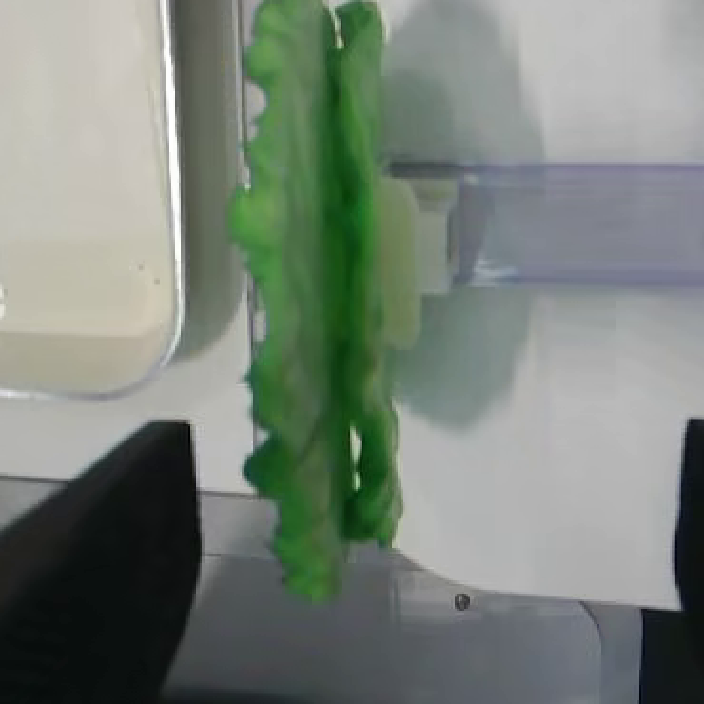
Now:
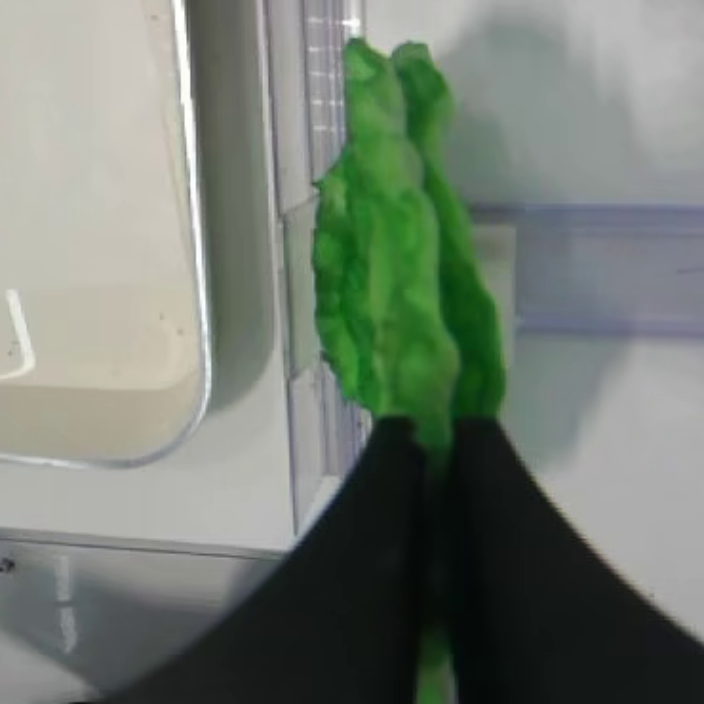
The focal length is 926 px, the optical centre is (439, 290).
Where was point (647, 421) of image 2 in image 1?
[576, 364]
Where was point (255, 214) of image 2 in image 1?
[226, 171]
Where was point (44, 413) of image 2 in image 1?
[29, 352]
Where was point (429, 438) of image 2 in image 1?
on the gripper
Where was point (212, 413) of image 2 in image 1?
[182, 358]
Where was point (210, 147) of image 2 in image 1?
[187, 110]
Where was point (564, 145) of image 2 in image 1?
[499, 110]
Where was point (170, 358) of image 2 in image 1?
[145, 305]
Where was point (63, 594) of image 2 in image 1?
hidden
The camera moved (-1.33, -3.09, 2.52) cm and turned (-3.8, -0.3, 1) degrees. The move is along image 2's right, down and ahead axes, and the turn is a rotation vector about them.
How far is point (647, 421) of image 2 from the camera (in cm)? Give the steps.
In image 1: (576, 364)
Lens distortion: small
Corrected for the turn = (576, 364) rotated by (3.8, 0.3, -1) degrees = (581, 300)
Parallax in y = 300 - 421 = -121 px
Pixels from centre = 300 - 290 = 10 px
Depth = (focal length × move down - pixels from centre × move ahead) / parallax = (926 × (-3.09) - 10 × 2.52) / (-121) = (-2861.34 - 25.2) / (-121) = -2886.54 / (-121) = 23.9 cm
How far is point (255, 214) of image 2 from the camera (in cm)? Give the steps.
In image 1: (226, 171)
Lens distortion: small
Corrected for the turn = (226, 171) rotated by (3.8, 0.3, -1) degrees = (226, 112)
Parallax in y = 112 - 214 = -102 px
Pixels from centre = 112 - 290 = -178 px
Depth = (focal length × move down - pixels from centre × move ahead) / parallax = (926 × (-3.09) - (-178) × 2.52) / (-102) = (-2861.34 - (-448.56)) / (-102) = -2412.78 / (-102) = 23.7 cm
